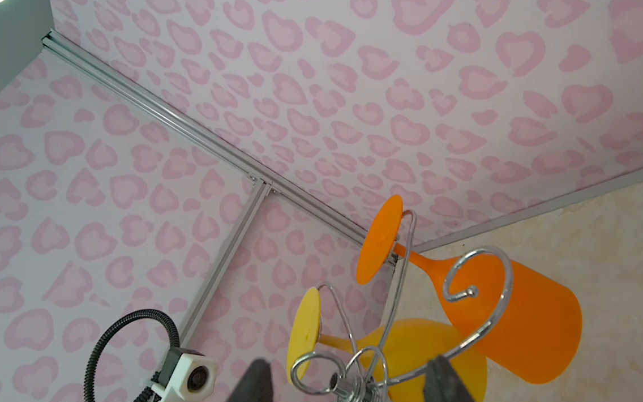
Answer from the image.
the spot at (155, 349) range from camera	81 centimeters
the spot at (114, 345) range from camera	78 centimeters
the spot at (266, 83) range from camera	71 centimeters
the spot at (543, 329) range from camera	29 centimeters
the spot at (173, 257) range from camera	86 centimeters
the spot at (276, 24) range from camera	59 centimeters
